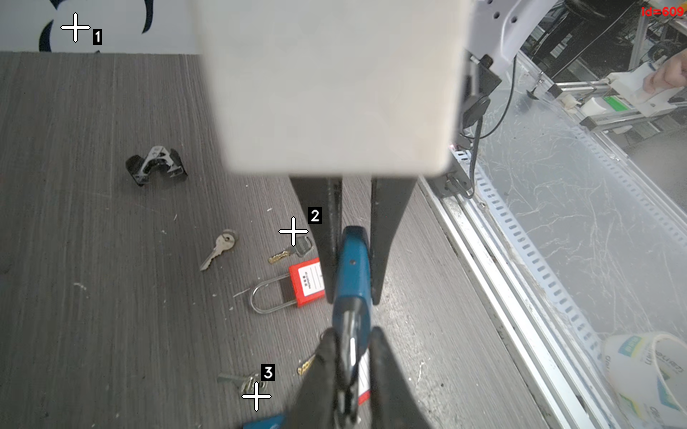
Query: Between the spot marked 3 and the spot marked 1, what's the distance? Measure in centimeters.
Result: 55.7
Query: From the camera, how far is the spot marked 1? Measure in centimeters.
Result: 36.7
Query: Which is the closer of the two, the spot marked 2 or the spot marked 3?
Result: spot marked 3
